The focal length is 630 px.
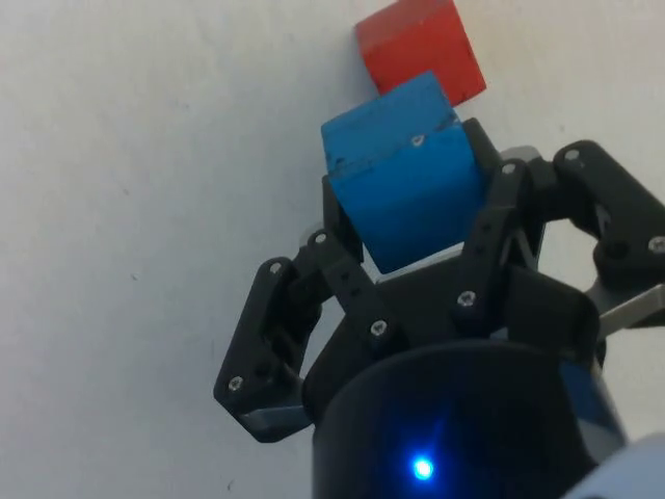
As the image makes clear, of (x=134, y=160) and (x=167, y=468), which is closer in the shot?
(x=134, y=160)

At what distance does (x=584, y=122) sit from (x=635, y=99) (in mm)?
31

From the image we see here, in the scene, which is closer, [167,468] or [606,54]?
[606,54]

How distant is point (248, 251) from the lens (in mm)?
440

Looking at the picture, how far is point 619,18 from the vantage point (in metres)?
0.36

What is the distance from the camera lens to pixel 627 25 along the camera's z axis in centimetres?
36.1

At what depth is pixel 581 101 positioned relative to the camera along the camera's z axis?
386mm

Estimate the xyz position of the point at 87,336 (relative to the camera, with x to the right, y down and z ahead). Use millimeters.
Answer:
(-187, 57, 481)

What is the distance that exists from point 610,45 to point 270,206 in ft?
0.74

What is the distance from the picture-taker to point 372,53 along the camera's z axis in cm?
30.9

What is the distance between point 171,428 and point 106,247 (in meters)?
0.19

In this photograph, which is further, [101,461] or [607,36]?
[101,461]

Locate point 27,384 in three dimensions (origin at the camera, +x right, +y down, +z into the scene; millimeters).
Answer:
(-245, 99, 509)

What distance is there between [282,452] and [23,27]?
39.0cm

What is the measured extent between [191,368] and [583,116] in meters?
0.34

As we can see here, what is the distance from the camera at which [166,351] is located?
1.615 feet

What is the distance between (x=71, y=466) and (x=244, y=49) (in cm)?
41.2

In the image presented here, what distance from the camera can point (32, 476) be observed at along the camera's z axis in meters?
0.58

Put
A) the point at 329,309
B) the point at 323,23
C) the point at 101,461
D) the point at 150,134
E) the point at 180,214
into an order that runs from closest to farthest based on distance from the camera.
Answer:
the point at 323,23
the point at 150,134
the point at 180,214
the point at 329,309
the point at 101,461

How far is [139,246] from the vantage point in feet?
1.43

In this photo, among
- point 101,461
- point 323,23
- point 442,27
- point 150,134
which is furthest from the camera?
point 101,461

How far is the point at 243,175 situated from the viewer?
1.332 ft

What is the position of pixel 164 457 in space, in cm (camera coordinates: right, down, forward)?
(-15.1, 17.6, 56.6)
